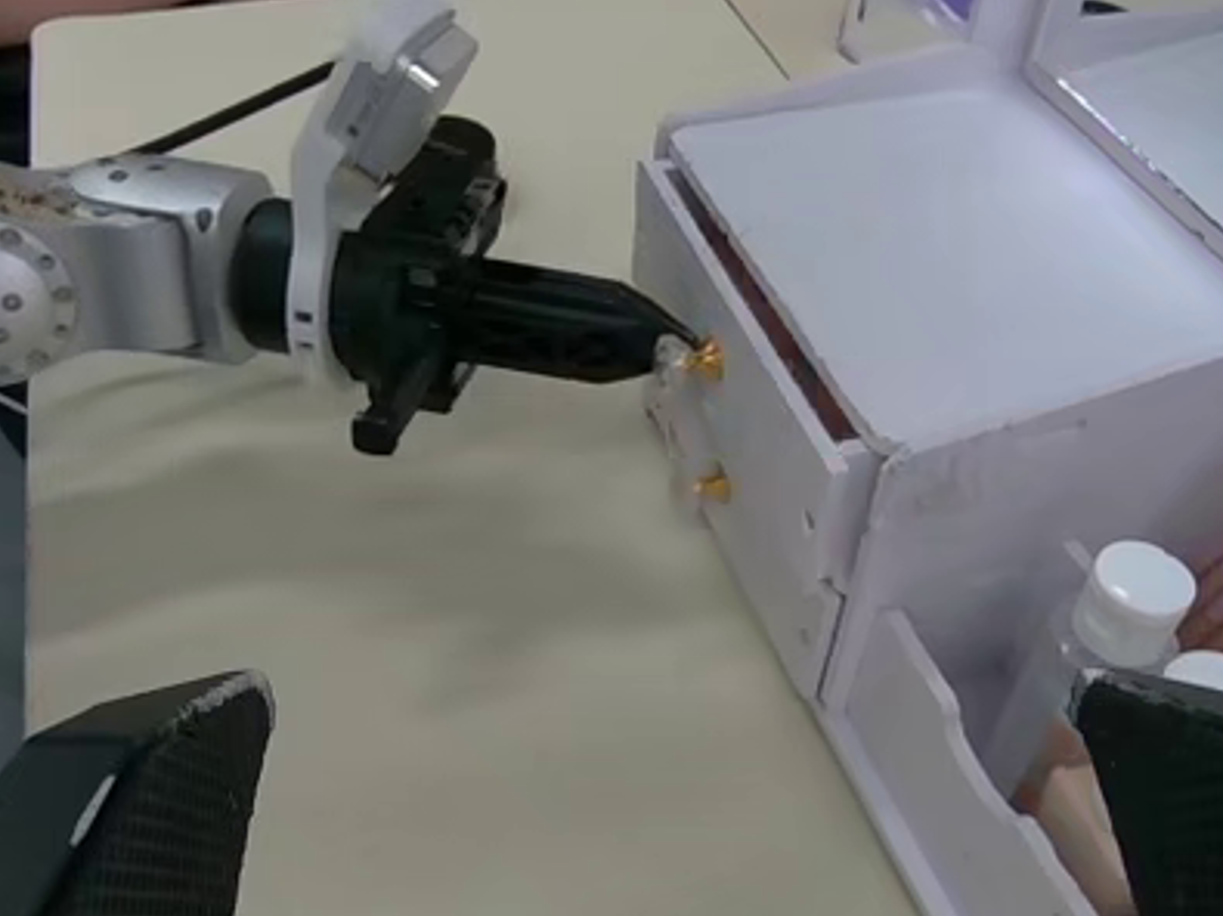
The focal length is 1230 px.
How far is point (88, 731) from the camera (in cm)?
7.5
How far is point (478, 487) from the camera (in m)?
0.442
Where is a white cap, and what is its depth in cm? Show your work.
Location: (1137, 592)
Edge pixels: (1087, 582), (1175, 627)
Size in pixels = √((1175 − 1087)² + (627 − 582)²) = 99 px
True size ≈ 2.1 cm
Distance from the camera = focal length × true size ÷ size in pixels = 1230 × 2.1 ÷ 99 = 26.1 cm
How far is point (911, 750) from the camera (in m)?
0.329
